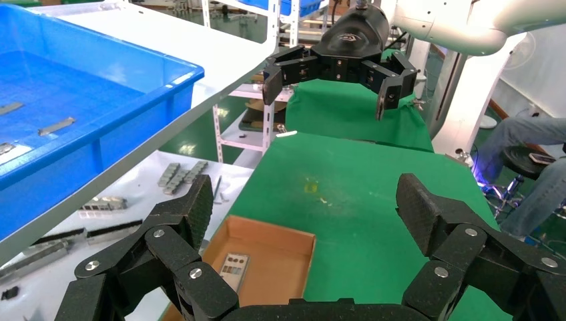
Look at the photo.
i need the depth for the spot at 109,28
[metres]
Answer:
It's about 0.680 m away.
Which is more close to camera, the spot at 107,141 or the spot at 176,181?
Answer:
I'd say the spot at 107,141.
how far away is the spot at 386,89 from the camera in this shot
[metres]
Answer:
The spot at 386,89 sits about 0.240 m away.
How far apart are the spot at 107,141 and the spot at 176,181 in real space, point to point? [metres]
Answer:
Best guess: 0.629 m.
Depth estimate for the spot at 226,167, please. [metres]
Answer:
Maybe 1.007 m.
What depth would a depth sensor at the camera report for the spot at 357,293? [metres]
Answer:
The camera is 0.513 m from the spot at 357,293.
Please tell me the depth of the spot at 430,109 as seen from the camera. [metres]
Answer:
1.972 m.
